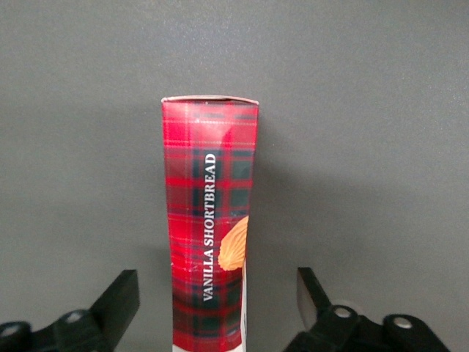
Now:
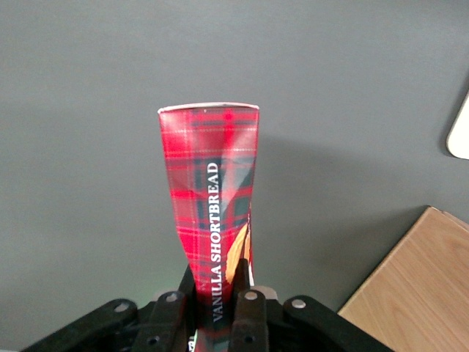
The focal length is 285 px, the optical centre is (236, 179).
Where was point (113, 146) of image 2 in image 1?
[0, 293]
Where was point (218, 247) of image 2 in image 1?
moved
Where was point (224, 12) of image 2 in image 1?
[262, 47]
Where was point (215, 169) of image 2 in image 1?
moved
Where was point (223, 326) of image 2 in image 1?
on the gripper
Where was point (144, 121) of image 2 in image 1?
[71, 249]
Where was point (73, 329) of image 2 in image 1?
on the gripper
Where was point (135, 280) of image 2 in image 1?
out of view
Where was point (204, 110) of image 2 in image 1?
moved
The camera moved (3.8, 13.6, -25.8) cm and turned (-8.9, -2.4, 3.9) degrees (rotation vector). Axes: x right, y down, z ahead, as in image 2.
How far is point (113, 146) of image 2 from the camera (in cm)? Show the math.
Match in image 1: (0, 293)
Lens distortion: small
With the camera's turn undone = (0, 293) rotated by (8.9, 2.4, -3.9) degrees = (37, 255)
Parallax in y = 255 - 146 = 109 px
Pixels from centre = 255 - 179 = 76 px
Depth = (focal length × move down - pixels from centre × move ahead) / parallax = (285 × 13.6 - 76 × (-25.8)) / 109 = (3876 - (-1960.8)) / 109 = 5836.8 / 109 = 53.5 cm
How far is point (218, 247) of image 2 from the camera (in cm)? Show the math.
Match in image 1: it moved, so can't triangulate
Depth by eye ≈ 13.3 cm
